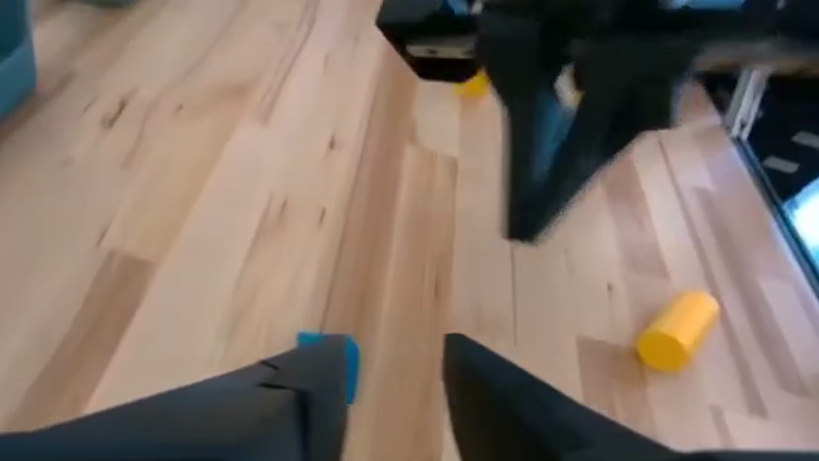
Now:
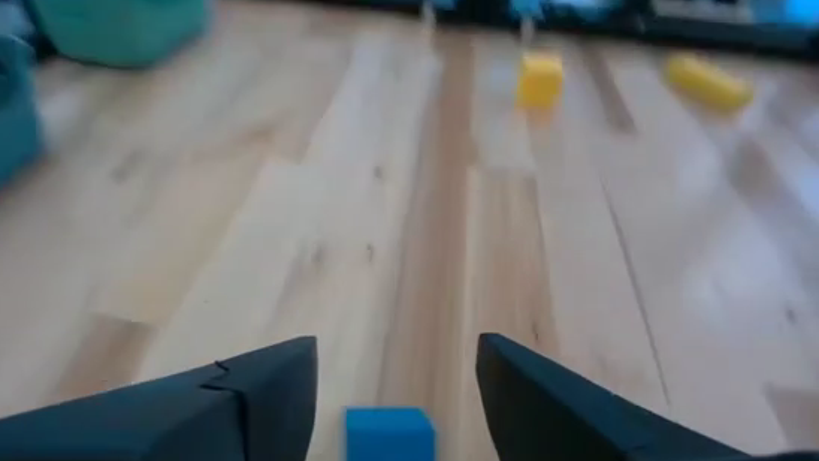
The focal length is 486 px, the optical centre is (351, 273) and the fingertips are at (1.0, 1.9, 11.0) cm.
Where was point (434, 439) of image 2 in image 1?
[358, 359]
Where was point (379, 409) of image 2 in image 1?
[321, 334]
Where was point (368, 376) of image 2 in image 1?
[315, 310]
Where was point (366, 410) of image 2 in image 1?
[312, 334]
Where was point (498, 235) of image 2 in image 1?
[422, 208]
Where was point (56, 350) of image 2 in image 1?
[75, 280]
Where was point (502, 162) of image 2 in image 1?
[433, 145]
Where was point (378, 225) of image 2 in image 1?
[330, 191]
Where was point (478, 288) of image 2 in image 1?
[402, 250]
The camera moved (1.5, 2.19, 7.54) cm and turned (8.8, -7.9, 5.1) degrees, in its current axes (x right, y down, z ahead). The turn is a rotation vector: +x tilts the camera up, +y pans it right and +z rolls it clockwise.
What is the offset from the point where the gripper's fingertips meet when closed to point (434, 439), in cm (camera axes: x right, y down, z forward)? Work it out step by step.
Match in image 1: (358, 359)
Lens distortion: small
With the camera's turn undone = (358, 359) rotated by (-8.8, 7.9, -5.1) degrees = (439, 436)
Disparity in x = 439 - 434 = 5 px, too small to triangulate
Estimated depth ≈ 17.1 cm
Right of the camera = (x - centre x) · depth / focal length = (434 - 351) · 17.1 / 486 = 2.9 cm
Down from the camera = (y - centre y) · depth / focal length = (439 - 273) · 17.1 / 486 = 5.8 cm
From the fingertips = (right, down, depth) - fingertips = (2.9, 5.8, 17.1) - (1.0, 1.9, 11.0) = (1.9, 3.9, 6.1) cm
Would the fingertips close on that exact spot? no
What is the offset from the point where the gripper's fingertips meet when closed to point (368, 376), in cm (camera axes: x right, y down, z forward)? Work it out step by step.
Match in image 1: (315, 310)
Lens distortion: small
With the camera's turn undone = (315, 310) rotated by (-8.8, 7.9, -5.1) degrees = (389, 387)
Disparity in x = 389 - 368 = 21 px
Pixels from centre = 389 - 351 = 38 px
Depth = (focal length · move right - pixels from centre · move ahead) / disparity = (486 · 1.5 - 38 · 7.54) / 21 = (729 - 286.52) / 21 = 442.48 / 21 = 21.1 cm
Right of the camera = (x - centre x) · depth / focal length = (368 - 351) · 21.1 / 486 = 0.7 cm
Down from the camera = (y - centre y) · depth / focal length = (376 - 273) · 21.1 / 486 = 4.5 cm
From the fingertips = (right, down, depth) - fingertips = (0.7, 4.5, 21.1) - (1.0, 1.9, 11.0) = (-0.3, 2.6, 10.1) cm
Would the fingertips close on that exact spot? no
